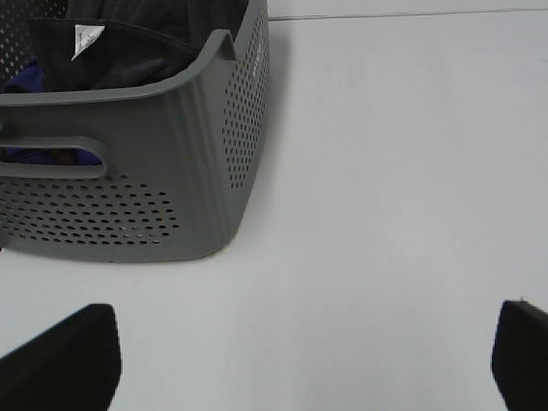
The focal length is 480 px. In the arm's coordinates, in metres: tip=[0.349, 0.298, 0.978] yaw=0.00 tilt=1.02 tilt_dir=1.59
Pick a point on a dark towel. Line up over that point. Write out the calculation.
Dark towel: pixel (126, 44)
Spot straight below the gripper: below the image
Offset right in the image ≈ -0.166 m
Offset up in the image ≈ 0.338 m
Image right, in the arm's axes = (cos(yaw), sin(yaw)) = (cos(0.00), sin(0.00)) = (1.000, 0.000)
Image up, in the arm's axes = (-sin(yaw), cos(yaw)) = (0.000, 1.000)
Move = offset right × image right + offset up × image up = -0.166 × (1.000, 0.000) + 0.338 × (0.000, 1.000) = (-0.166, 0.338) m
Target = tip + move = (0.349, 0.298) + (-0.166, 0.338) = (0.183, 0.636) m
Distance to move = √((-0.166)² + 0.338²) = 0.377 m
Already lined up (within 0.02 m)? 0.377 ≥ 0.02, so no
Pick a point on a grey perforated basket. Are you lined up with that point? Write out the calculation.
Grey perforated basket: pixel (164, 185)
Spot straight below the gripper: below the image
Offset right in the image ≈ -0.102 m
Offset up in the image ≈ 0.174 m
Image right, in the arm's axes = (cos(yaw), sin(yaw)) = (cos(0.00), sin(0.00)) = (1.000, 0.000)
Image up, in the arm's axes = (-sin(yaw), cos(yaw)) = (0.000, 1.000)
Move = offset right × image right + offset up × image up = -0.102 × (1.000, 0.000) + 0.174 × (0.000, 1.000) = (-0.102, 0.174) m
Target = tip + move = (0.349, 0.298) + (-0.102, 0.174) = (0.247, 0.472) m
Distance to move = √((-0.102)² + 0.174²) = 0.202 m
Lined up (within 0.02 m)? 0.202 ≥ 0.02, so no
